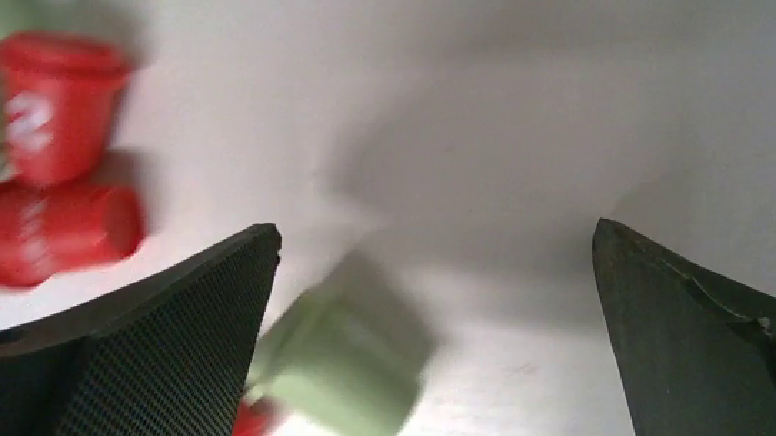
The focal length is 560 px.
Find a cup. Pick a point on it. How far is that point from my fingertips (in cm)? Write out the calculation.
Where the fingertips would meet: at (414, 240), depth: about 14.9 cm
Cup: at (36, 233), depth: about 16.6 cm
Ahead = object depth - fingertip depth = 16.6 - 14.9 = 1.7 cm
Right of the fingertips: about -11.4 cm
Down from the fingertips: about 0.0 cm
Straight-line distance = sqrt(ahead^2 + right^2 + down^2) = sqrt(1.7^2 + (-11.4)^2 + 0.0^2) = 11.5 cm
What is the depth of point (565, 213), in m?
0.15
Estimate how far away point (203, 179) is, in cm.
18.2
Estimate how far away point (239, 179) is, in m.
0.18
